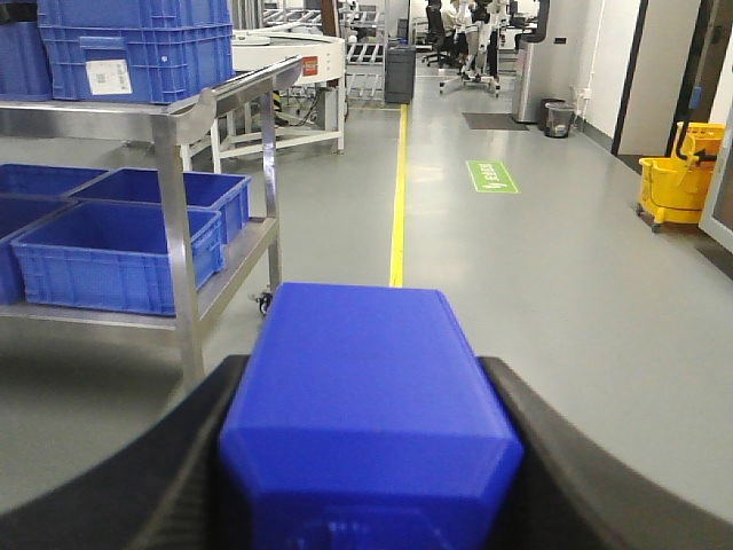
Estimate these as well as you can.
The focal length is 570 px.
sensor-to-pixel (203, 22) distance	1.4 m.
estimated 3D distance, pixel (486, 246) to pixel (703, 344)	1.0 m.
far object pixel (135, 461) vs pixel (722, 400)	Pixel (722, 400).
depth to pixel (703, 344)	2.0 m.
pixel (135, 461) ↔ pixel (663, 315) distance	2.4 m.
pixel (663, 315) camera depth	2.2 m.
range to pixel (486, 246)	2.7 m.
